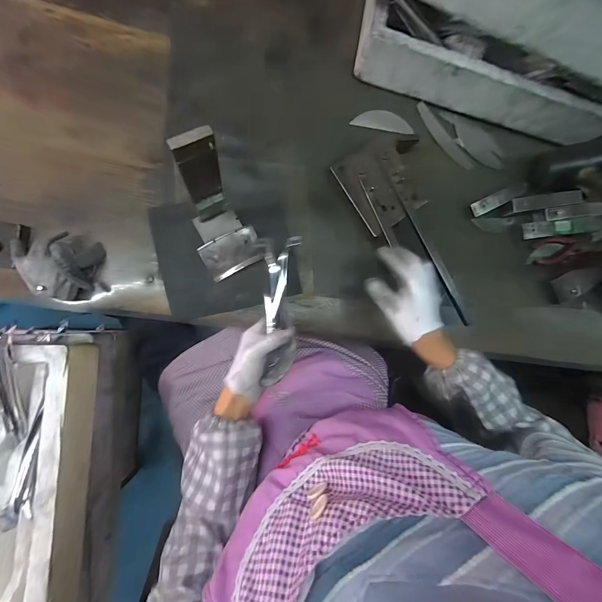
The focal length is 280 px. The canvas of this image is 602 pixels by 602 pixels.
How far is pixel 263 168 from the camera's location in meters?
0.477

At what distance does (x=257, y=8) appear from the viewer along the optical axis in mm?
496

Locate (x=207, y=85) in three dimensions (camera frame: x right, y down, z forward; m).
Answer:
(-0.152, -0.351, 0.461)

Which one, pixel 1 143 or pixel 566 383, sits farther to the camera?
pixel 566 383

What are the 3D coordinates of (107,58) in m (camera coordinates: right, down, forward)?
(-0.309, -0.388, 0.453)

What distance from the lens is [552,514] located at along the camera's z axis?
0.583 feet

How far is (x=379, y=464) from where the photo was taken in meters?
0.248

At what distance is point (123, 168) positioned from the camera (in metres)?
0.441

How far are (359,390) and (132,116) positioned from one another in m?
0.561

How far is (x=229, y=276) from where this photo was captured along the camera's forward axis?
0.442m

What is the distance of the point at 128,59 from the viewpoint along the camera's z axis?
46.0 centimetres

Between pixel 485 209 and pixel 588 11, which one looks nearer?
pixel 588 11

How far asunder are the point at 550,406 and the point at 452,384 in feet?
3.653

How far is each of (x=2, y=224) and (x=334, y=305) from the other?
19.35 inches

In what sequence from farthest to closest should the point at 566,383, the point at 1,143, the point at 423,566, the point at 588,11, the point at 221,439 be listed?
the point at 566,383
the point at 1,143
the point at 588,11
the point at 221,439
the point at 423,566

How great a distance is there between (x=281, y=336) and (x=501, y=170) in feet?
1.750

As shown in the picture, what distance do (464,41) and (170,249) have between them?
59.1 centimetres

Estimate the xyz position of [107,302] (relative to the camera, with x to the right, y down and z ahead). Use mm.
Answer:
(-294, 2, 430)

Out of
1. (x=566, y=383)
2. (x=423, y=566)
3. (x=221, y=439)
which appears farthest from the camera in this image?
(x=566, y=383)

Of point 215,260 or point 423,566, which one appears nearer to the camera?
point 423,566

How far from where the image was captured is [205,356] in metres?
0.616

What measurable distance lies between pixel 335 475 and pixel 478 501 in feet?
0.357

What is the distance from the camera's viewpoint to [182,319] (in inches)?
17.74
